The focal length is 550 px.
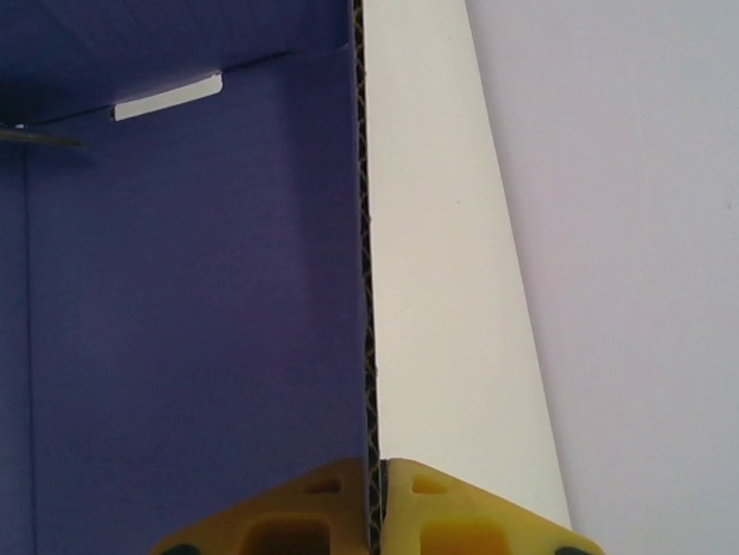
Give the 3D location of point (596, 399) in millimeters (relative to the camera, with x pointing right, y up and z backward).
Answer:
(223, -120, -534)

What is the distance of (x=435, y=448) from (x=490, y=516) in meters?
0.287

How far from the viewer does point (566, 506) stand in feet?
1.915

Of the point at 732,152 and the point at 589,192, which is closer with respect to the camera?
the point at 732,152

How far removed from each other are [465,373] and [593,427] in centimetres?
23.2

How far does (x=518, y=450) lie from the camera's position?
0.473 m

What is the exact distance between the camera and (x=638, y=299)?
480 mm

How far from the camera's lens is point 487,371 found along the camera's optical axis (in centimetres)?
43.1

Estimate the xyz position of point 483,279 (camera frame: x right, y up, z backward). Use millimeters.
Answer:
(91, -2, -440)

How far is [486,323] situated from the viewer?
0.437 m

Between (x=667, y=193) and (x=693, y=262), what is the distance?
6.2 cm

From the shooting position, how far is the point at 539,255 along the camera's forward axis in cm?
51.6

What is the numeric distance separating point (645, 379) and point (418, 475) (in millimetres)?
490

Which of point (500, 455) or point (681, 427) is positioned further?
point (681, 427)

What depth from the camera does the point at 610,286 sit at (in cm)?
49.0

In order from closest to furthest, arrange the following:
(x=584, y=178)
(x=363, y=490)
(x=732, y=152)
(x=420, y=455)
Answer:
(x=363, y=490) → (x=420, y=455) → (x=732, y=152) → (x=584, y=178)

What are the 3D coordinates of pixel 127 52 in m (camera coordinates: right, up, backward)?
(-0.054, 0.050, -0.123)

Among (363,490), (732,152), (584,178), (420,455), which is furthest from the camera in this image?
(584,178)

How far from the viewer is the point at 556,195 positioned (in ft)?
1.605

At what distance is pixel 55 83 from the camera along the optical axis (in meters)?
0.132

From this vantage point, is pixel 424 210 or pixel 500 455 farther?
pixel 500 455

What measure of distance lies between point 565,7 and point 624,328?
28.0 centimetres
